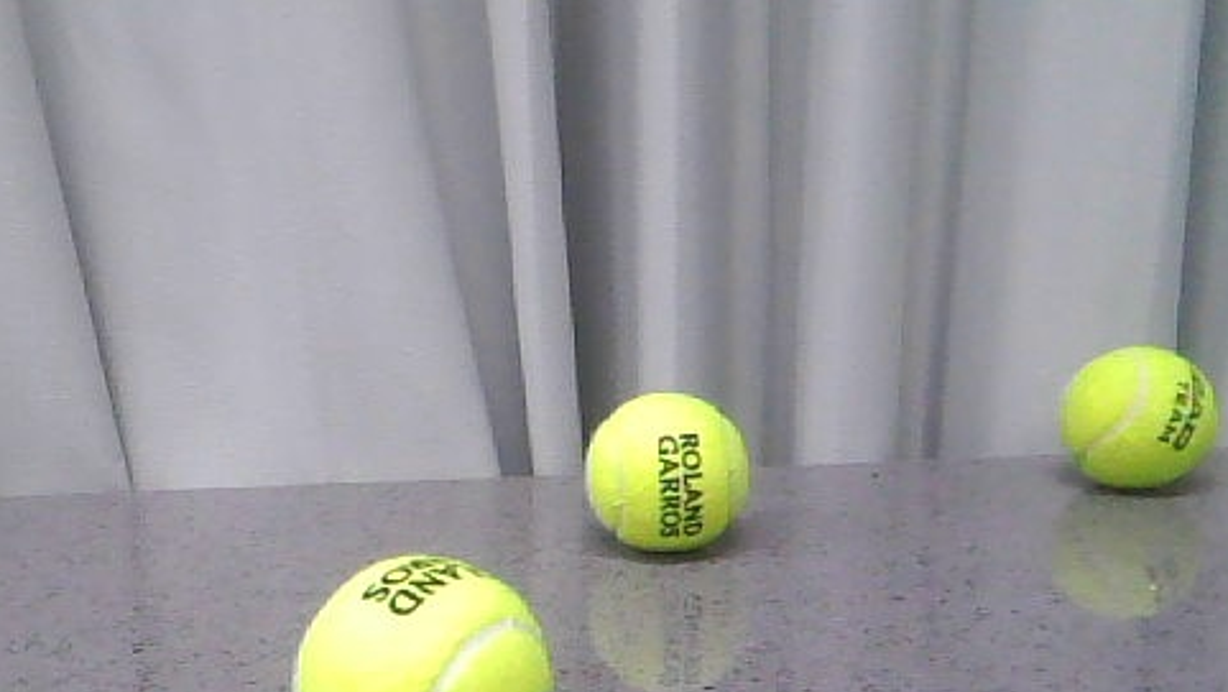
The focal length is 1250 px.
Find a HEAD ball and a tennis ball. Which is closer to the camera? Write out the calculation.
HEAD ball: at (1142, 417), depth ≈ 55.6 cm
Tennis ball: at (422, 677), depth ≈ 30.5 cm
Comparison: 30.5 < 55.6
Closer: tennis ball
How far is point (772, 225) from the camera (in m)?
0.655
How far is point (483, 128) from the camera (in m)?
0.635
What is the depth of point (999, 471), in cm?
63.2
